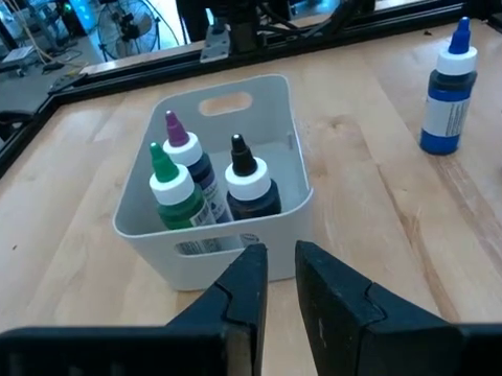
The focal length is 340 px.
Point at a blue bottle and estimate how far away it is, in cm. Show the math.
Location: (454, 74)
Endpoints: (429, 80), (471, 91)
Apparent size = √((471 - 429)² + (91 - 80)²) = 43 px
True size ≈ 3.4 cm
Depth = focal length × true size / apparent size = 340 × 3.4 / 43 = 26.9 cm
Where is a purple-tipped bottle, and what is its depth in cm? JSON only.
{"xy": [182, 146], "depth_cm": 24.0}
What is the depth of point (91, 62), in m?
3.27
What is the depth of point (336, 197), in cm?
31.2
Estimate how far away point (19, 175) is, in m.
0.46
